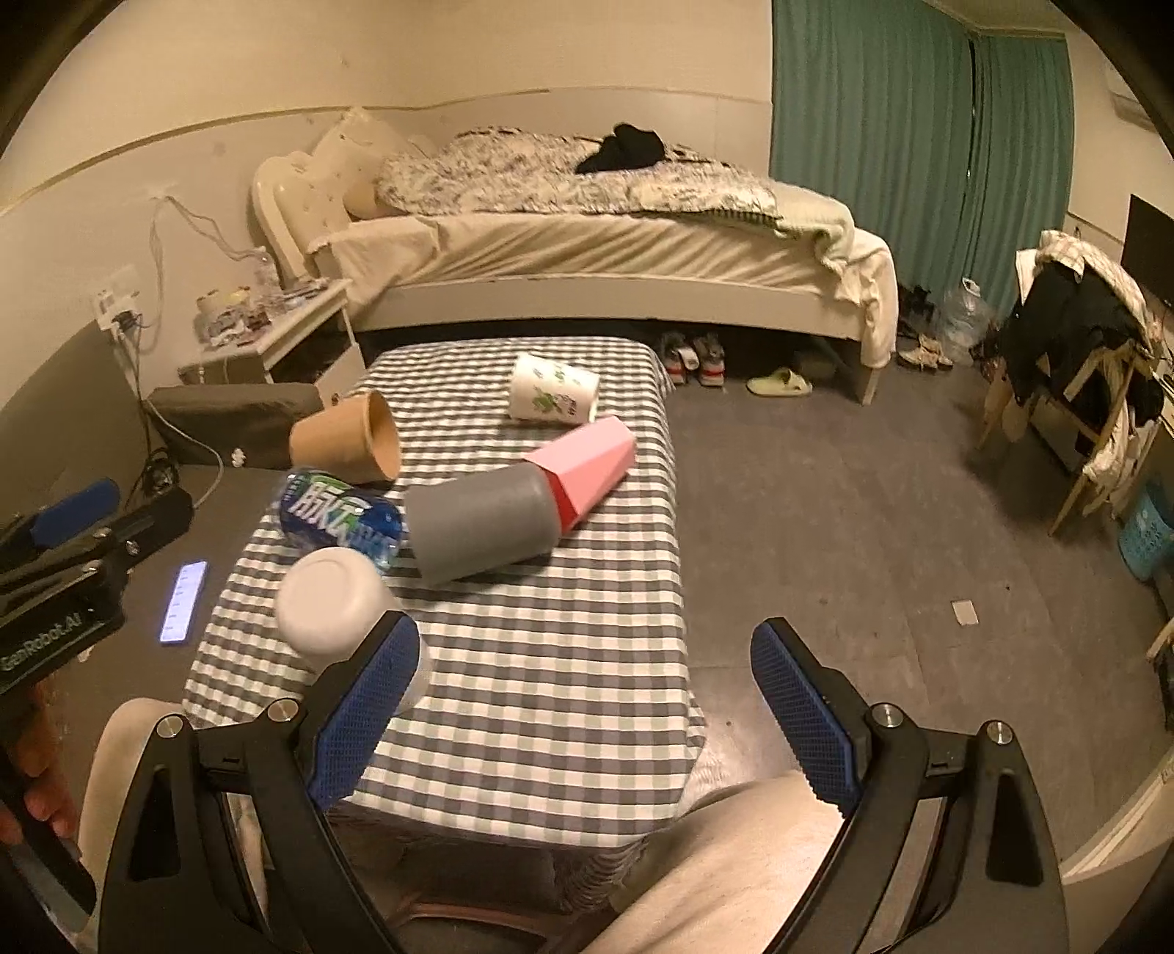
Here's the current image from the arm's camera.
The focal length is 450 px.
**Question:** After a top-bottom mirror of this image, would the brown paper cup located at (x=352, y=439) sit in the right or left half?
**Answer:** Left

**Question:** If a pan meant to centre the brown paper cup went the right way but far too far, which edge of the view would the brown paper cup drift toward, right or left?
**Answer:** Right

